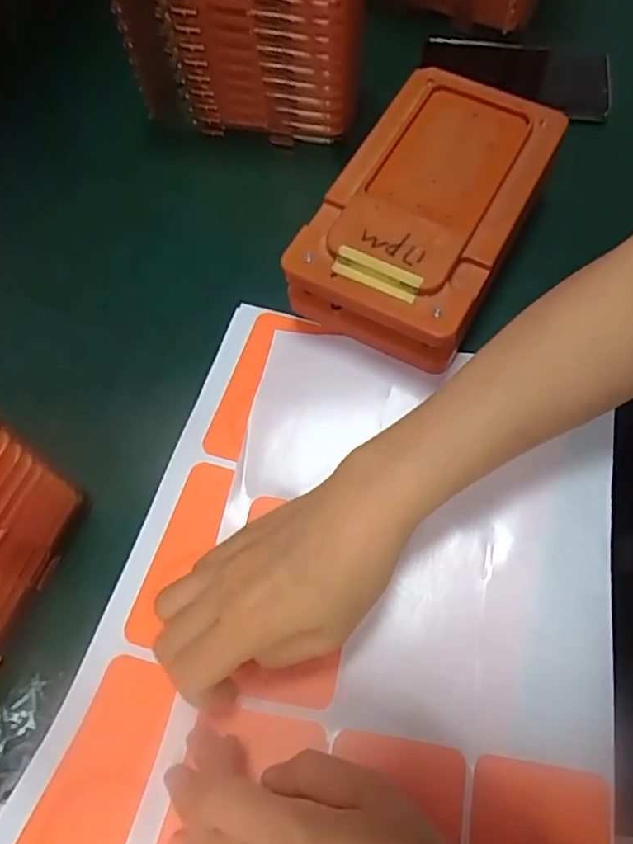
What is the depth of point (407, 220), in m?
0.35
